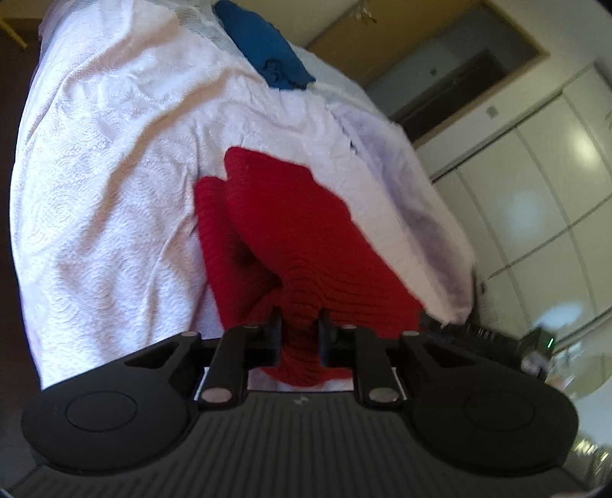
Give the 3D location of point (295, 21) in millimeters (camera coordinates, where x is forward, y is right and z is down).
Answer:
(1458, -39, -1452)

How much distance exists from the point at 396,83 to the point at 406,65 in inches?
10.28

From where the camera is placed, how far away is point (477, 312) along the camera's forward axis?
661mm

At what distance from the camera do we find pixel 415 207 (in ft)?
2.22

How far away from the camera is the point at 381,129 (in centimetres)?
68.4

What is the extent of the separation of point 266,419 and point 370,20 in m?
2.22

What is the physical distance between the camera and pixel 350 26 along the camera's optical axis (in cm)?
153.9

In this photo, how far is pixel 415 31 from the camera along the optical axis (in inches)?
65.74

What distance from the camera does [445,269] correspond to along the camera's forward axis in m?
0.68

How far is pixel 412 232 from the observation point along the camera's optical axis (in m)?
0.69

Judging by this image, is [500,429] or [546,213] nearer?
[500,429]

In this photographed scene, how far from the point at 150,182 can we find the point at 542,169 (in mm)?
2320

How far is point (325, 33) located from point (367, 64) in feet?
1.83

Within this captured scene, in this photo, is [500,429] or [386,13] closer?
[500,429]

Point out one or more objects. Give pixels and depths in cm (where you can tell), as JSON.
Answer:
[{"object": "folded blue garment", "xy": [267, 50]}, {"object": "red knitted garment", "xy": [290, 229]}, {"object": "dark doorway", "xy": [451, 89], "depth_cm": 247.8}, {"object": "white textured bedspread", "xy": [114, 172]}]

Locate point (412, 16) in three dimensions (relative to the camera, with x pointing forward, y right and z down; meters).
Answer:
(1.500, 0.817, -1.683)

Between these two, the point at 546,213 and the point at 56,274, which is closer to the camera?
the point at 56,274

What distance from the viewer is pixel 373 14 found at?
4.793 ft
